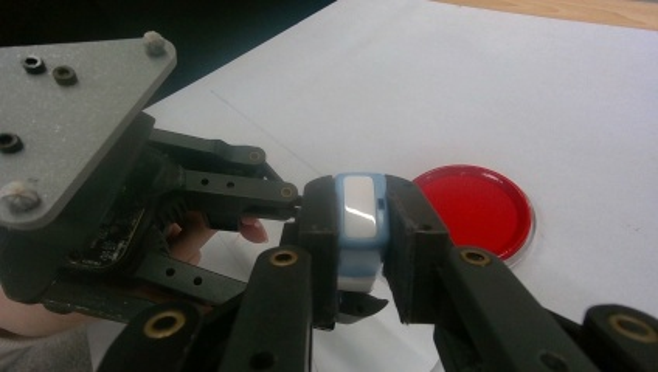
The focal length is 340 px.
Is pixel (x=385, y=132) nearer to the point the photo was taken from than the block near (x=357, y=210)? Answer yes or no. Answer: No.
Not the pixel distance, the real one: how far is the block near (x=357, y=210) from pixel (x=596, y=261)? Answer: Approximately 16.5 cm.
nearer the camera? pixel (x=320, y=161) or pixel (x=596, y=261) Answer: Pixel (x=596, y=261).
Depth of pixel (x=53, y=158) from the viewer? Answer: Approximately 7.1 cm.
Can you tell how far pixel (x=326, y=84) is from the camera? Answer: Approximately 36.9 cm.
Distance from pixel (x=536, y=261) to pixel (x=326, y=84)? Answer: Approximately 26.5 cm.
